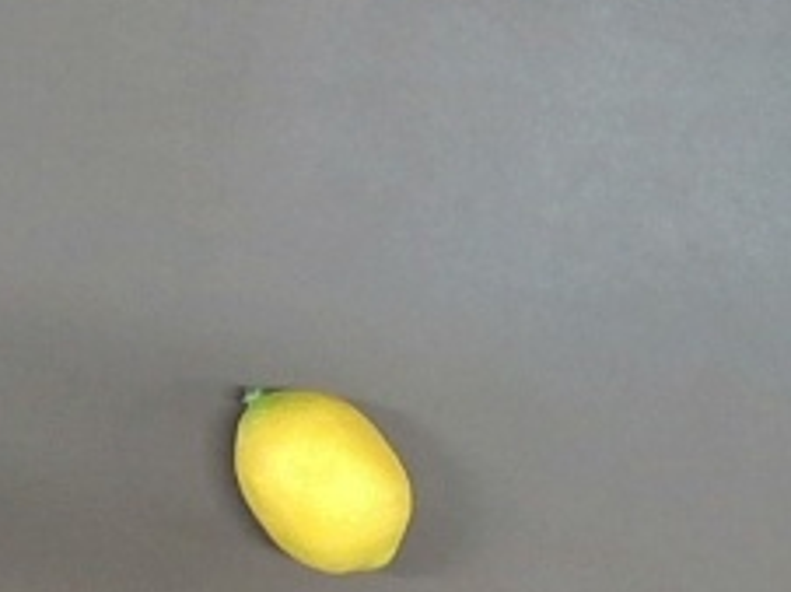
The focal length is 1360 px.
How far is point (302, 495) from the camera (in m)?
0.555
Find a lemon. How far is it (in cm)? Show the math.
Position in the image: (323, 481)
Edge pixels: (323, 394), (323, 569)
Span in pixels = 569 - 394 = 175 px
Real span ≈ 7.3 cm
Depth = focal length × real span / span in pixels = 1360 × 7.3 / 175 = 56.7 cm
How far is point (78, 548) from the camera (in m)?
0.614
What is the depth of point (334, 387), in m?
0.605
